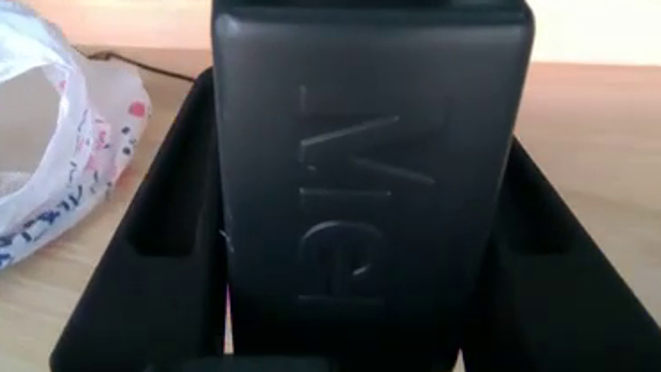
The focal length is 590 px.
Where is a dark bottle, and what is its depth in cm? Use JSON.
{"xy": [372, 18], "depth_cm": 6.2}
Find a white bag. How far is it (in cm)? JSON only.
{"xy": [31, 113], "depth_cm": 49.3}
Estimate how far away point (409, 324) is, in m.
0.083
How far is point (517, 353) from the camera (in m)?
0.070
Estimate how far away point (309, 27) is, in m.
0.062
